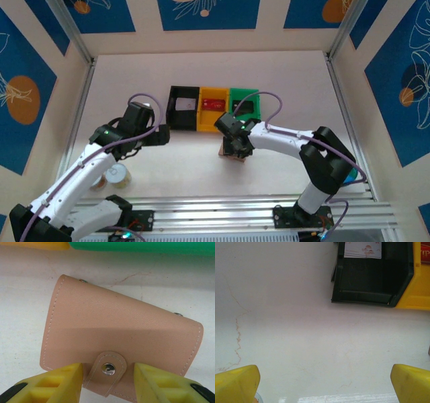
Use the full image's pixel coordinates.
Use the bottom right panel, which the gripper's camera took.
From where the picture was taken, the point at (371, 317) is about 0.270 meters away.
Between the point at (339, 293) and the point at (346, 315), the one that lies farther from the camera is the point at (346, 315).
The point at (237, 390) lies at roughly 0.073 meters from the camera.
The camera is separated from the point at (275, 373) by 0.243 meters.
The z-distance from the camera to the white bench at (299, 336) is 0.255 meters.
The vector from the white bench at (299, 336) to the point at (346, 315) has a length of 0.102 meters.
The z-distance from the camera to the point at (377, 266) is 0.280 meters.
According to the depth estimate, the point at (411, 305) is 0.240 meters from the camera.
